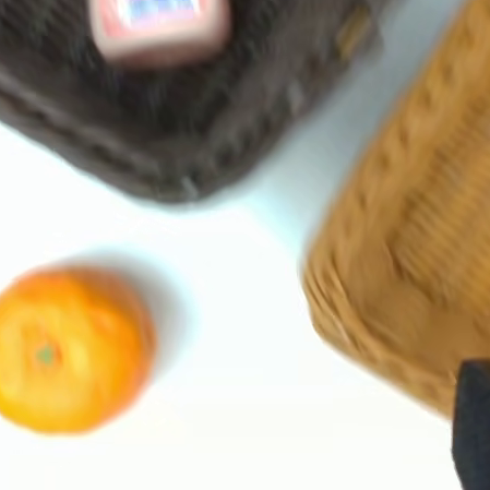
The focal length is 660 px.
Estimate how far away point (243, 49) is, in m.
0.278
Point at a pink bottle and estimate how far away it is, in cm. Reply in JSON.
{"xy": [158, 11], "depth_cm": 23.9}
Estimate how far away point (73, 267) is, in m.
0.273
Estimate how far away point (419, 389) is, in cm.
22.7
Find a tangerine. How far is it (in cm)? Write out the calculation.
Pixel: (63, 348)
Edge pixels: (53, 432), (76, 271)
Size in pixels = √((76 − 53)² + (432 − 271)²) = 163 px
True size ≈ 6.2 cm
Distance = focal length × true size / size in pixels = 660 × 6.2 / 163 = 25.1 cm
